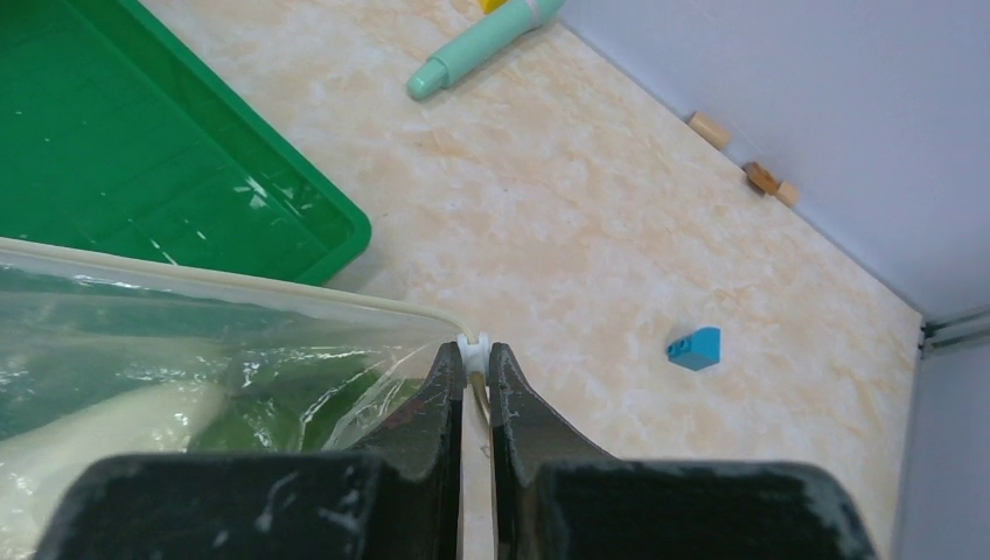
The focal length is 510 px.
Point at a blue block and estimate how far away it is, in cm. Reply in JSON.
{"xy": [692, 352], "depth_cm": 42.2}
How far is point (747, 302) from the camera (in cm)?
50.6
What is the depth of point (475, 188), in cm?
45.0
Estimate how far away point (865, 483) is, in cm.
46.6
